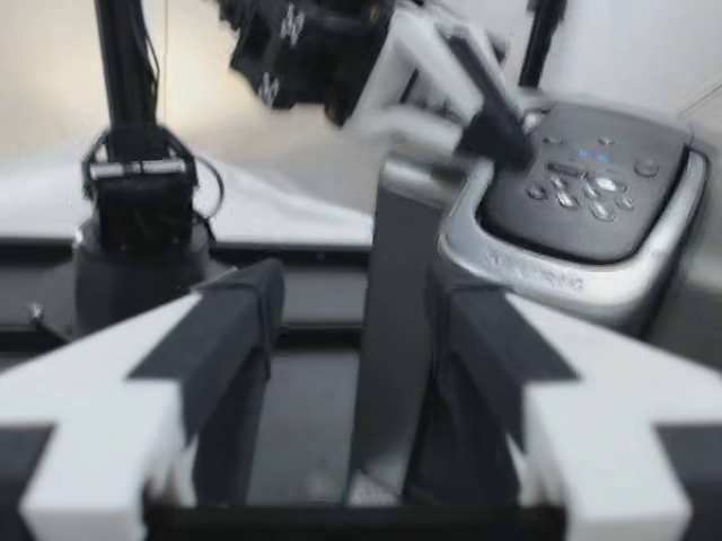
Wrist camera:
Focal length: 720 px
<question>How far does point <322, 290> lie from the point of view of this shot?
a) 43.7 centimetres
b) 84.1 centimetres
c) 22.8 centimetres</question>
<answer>b</answer>
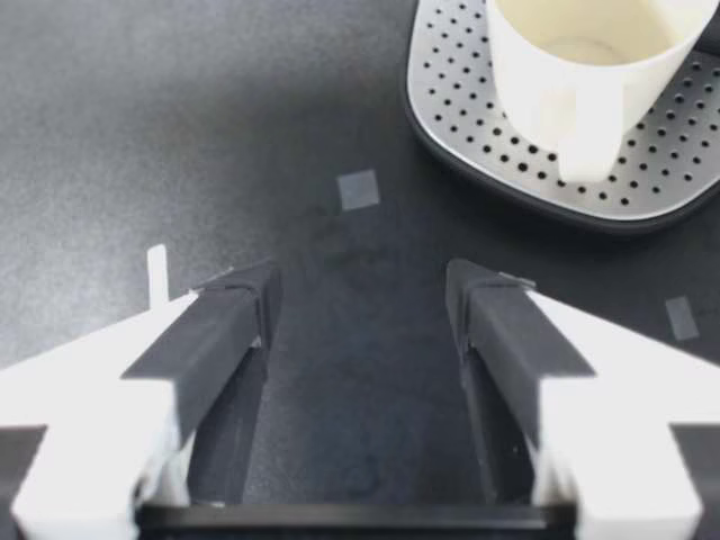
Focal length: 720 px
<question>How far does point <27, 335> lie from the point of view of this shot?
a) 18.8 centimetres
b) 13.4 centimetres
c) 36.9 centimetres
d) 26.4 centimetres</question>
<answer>c</answer>
